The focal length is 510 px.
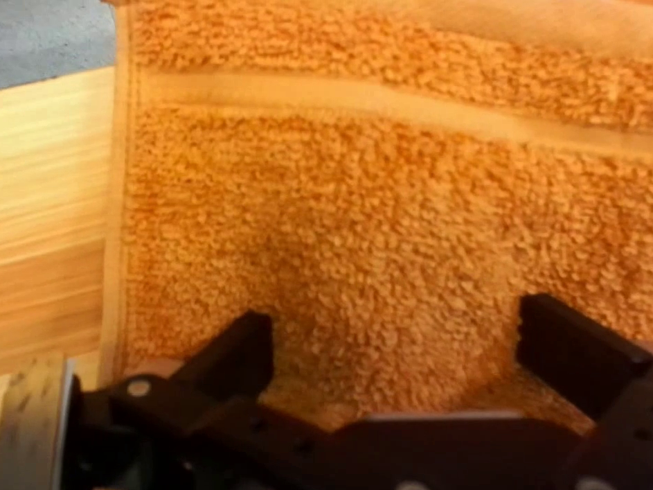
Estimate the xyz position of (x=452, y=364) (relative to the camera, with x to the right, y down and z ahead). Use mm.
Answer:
(36, 34, 147)

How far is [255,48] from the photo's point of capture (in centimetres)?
13.4

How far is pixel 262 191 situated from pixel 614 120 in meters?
0.10

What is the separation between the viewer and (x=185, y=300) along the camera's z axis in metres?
0.14

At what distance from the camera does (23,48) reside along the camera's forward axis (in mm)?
633

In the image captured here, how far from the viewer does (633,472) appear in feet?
0.24

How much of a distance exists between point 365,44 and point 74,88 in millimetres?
79

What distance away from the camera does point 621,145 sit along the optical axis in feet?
0.47

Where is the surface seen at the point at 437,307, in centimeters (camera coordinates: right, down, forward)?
(3.1, 1.7, 14.2)

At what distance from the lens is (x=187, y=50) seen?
0.437ft

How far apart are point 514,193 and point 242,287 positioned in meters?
0.08

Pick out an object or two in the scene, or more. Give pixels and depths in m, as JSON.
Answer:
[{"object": "orange towel", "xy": [358, 206], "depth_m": 0.137}]

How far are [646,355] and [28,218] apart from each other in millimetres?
155

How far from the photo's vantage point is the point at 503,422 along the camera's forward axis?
9.4cm

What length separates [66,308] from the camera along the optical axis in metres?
0.14
